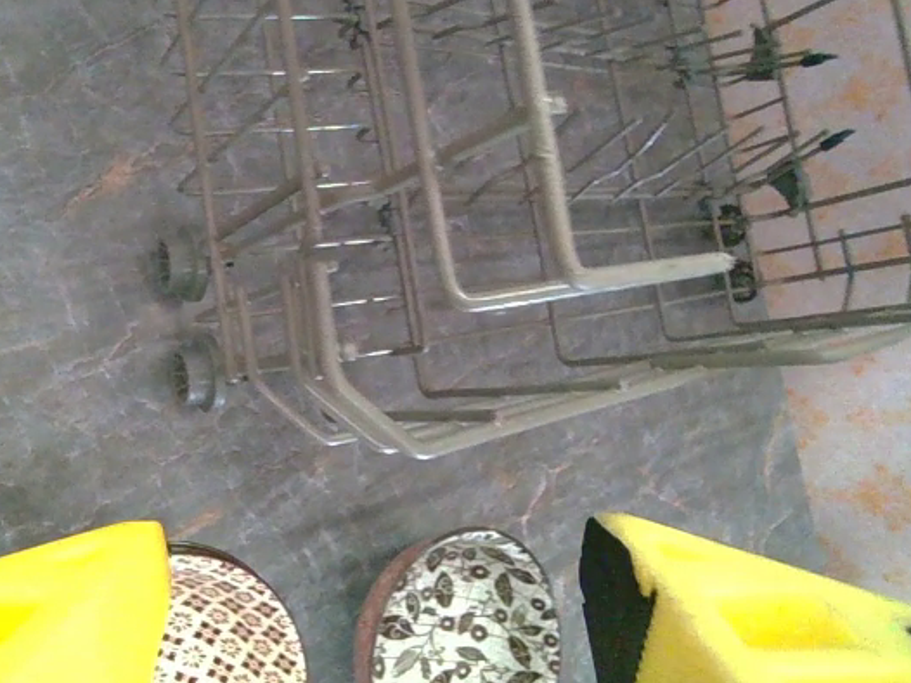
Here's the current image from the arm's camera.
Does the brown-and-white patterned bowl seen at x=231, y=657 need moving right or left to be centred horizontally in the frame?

Right.

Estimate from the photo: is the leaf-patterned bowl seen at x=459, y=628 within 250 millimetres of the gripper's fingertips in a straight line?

No.

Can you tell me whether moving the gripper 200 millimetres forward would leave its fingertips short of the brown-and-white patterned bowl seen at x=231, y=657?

No.

